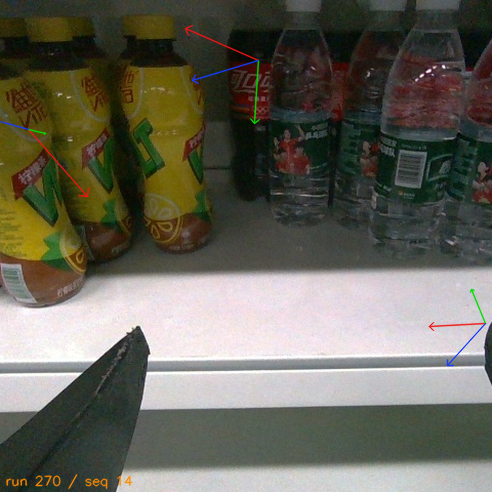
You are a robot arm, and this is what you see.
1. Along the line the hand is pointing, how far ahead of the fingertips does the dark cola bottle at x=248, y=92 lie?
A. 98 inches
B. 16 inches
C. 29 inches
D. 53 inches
B
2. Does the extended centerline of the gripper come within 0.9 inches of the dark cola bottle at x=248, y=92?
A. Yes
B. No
B
